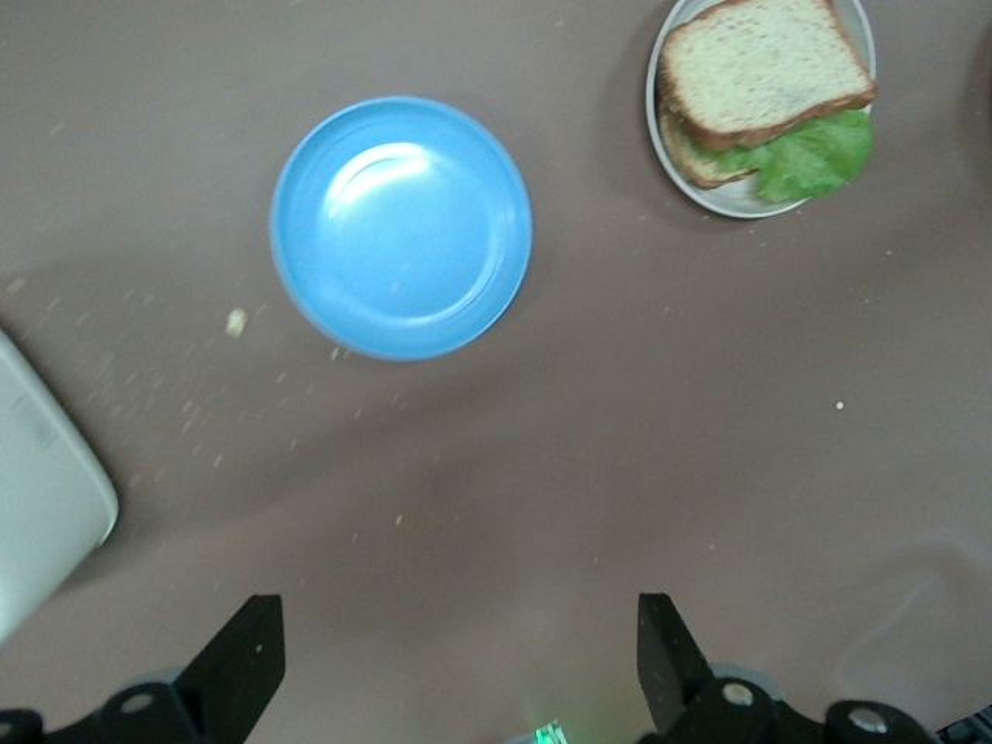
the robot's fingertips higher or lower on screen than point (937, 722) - higher
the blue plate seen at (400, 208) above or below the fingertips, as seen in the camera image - above
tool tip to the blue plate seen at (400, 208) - 378 millimetres
